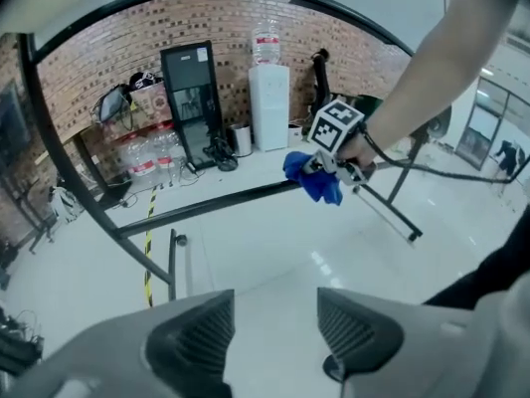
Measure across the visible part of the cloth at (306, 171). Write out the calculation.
Actual size ≈ 19.1 cm
Endpoints: (287, 156), (341, 201)
Size in pixels = √((341 − 287)² + (201 − 156)²) = 70 px
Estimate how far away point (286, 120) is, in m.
1.346
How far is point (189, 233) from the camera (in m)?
0.775
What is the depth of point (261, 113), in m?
1.214
